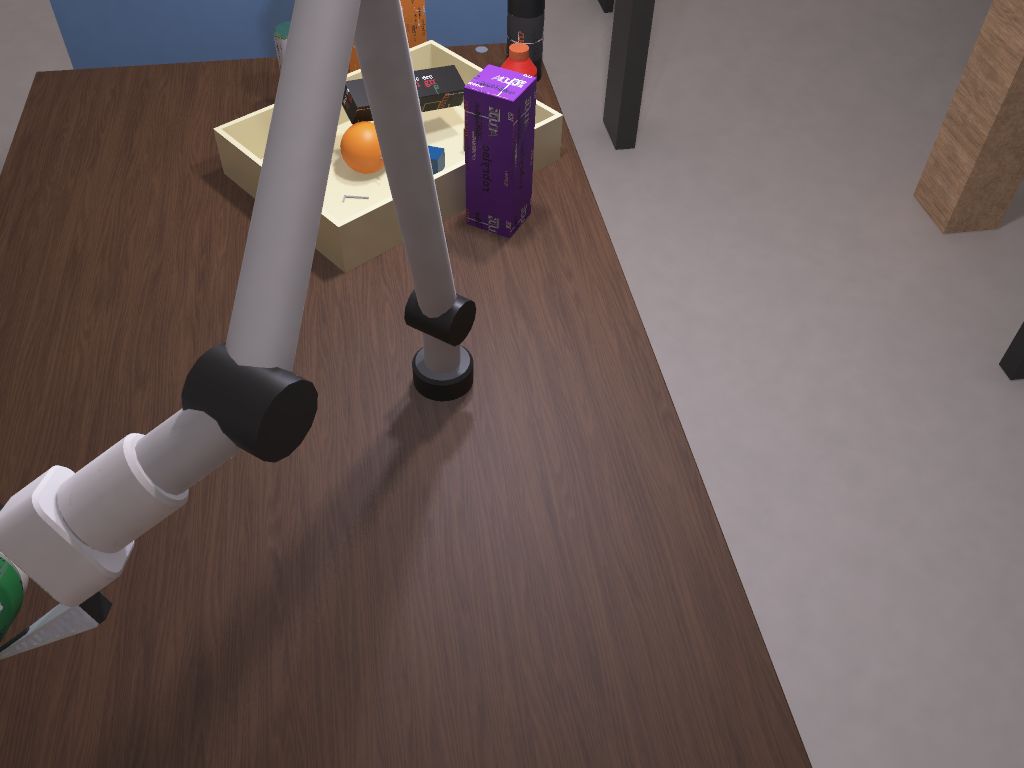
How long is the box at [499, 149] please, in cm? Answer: 21.9
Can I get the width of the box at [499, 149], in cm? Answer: 9.0
